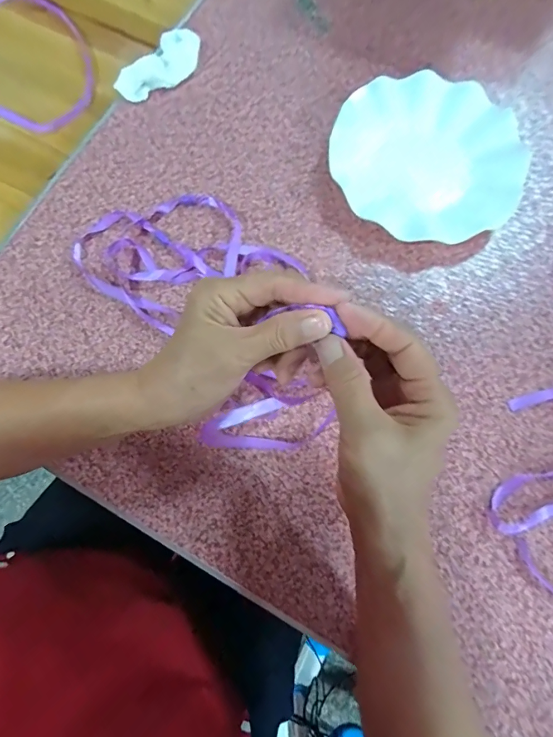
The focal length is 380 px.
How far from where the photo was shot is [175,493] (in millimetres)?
315

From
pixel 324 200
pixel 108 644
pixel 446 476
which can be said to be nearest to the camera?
pixel 108 644

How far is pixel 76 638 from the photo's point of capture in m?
0.25

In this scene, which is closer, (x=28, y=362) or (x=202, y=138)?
(x=28, y=362)

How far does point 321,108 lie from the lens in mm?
403

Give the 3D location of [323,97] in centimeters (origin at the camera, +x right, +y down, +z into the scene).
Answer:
(5.0, -28.7, 40.5)

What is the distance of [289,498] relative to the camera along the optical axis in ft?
1.04

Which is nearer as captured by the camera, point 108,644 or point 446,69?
point 108,644

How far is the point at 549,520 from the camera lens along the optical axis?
308 mm

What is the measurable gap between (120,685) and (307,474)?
0.18m

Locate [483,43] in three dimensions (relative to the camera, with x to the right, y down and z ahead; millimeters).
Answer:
(224, -352, 414)

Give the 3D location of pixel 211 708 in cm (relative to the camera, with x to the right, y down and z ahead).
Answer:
(-4.4, 23.3, 26.1)

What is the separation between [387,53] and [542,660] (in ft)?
1.93

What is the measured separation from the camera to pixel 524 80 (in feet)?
1.34

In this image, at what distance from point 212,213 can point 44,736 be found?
0.38 m

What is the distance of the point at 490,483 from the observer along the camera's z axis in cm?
31.7

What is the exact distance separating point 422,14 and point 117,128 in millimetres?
360

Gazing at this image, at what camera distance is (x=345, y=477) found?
0.22m

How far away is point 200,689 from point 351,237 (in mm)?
390

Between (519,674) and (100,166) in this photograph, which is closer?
(519,674)

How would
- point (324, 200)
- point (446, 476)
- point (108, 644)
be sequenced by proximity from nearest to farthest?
1. point (108, 644)
2. point (446, 476)
3. point (324, 200)

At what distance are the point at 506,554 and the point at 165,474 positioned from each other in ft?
0.93

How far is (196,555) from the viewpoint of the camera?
12.00 inches
